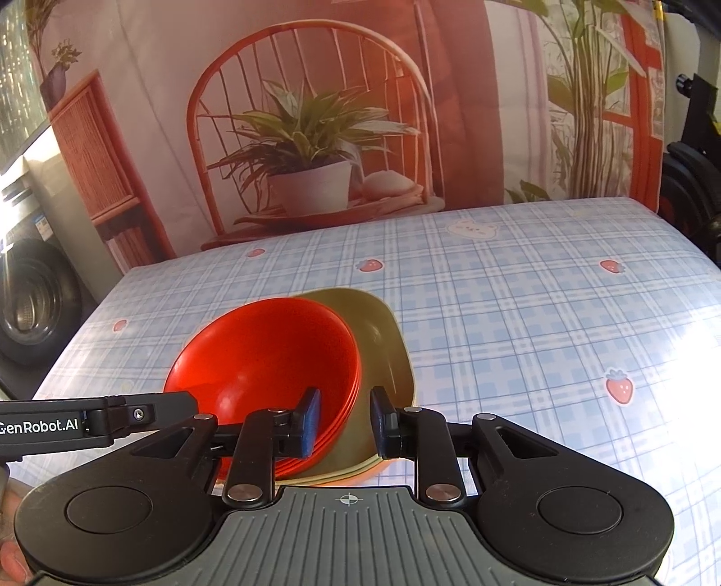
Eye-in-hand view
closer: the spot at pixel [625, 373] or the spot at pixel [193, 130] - the spot at pixel [625, 373]
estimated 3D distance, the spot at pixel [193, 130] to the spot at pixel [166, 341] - 38 centimeters
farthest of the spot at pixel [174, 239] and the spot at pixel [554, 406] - the spot at pixel [174, 239]
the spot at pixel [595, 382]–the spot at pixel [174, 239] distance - 72 centimeters
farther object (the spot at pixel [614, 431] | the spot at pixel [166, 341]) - the spot at pixel [166, 341]
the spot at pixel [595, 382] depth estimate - 20 centimeters
